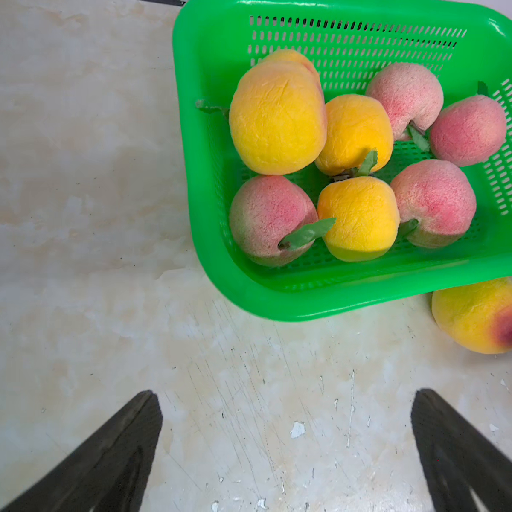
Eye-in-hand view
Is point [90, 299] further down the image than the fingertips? No.
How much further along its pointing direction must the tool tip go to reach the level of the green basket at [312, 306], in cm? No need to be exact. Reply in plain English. The gripper's remaining advance to be level with the green basket at [312, 306] is 8 cm.
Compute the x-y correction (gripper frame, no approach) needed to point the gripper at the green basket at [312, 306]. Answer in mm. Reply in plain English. In the gripper frame, pointing the fingers straight at the green basket at [312, 306] calls for a shift of 19 mm to the right and 23 mm down.
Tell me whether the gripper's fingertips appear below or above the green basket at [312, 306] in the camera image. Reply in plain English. The gripper's fingertips appear below the green basket at [312, 306] in the camera image.
